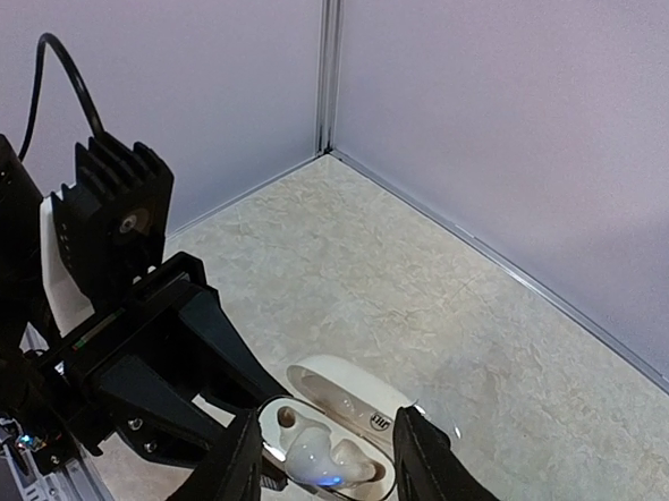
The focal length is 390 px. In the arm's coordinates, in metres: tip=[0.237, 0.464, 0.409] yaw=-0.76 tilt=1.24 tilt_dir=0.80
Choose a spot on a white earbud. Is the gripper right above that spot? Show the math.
White earbud: pixel (314, 464)
Going straight down, the gripper lands at: (324, 446)
Gap right in the image ≈ -0.003 m
Gap up in the image ≈ -0.006 m
Image right, in the arm's axes = (cos(yaw), sin(yaw)) = (cos(-0.76), sin(-0.76)) = (0.725, -0.689)
Image up, in the arm's axes = (-sin(yaw), cos(yaw)) = (0.689, 0.725)
Move = gap right × image right + gap up × image up = -0.003 × (0.725, -0.689) + (-0.006) × (0.689, 0.725) = (-0.006, -0.002) m
Goal = tip + move = (0.237, 0.464) + (-0.006, -0.002) = (0.231, 0.462) m
Length of the move = √((-0.006)² + (-0.002)²) = 0.006 m
Lined up (within 0.02 m)? 0.006 < 0.02, so yes
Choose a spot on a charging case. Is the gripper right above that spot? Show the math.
Charging case: pixel (339, 396)
Going straight down, the gripper lands at: (324, 446)
Gap right in the image ≈ 0.005 m
Gap up in the image ≈ 0.018 m
Image right, in the arm's axes = (cos(yaw), sin(yaw)) = (cos(-0.76), sin(-0.76)) = (0.725, -0.689)
Image up, in the arm's axes = (-sin(yaw), cos(yaw)) = (0.689, 0.725)
Move = gap right × image right + gap up × image up = 0.005 × (0.725, -0.689) + 0.018 × (0.689, 0.725) = (0.016, 0.010) m
Goal = tip + move = (0.237, 0.464) + (0.016, 0.010) = (0.253, 0.474) m
Length of the move = √(0.016² + 0.010²) = 0.019 m
Lined up (within 0.02 m)? 0.019 < 0.02, so yes
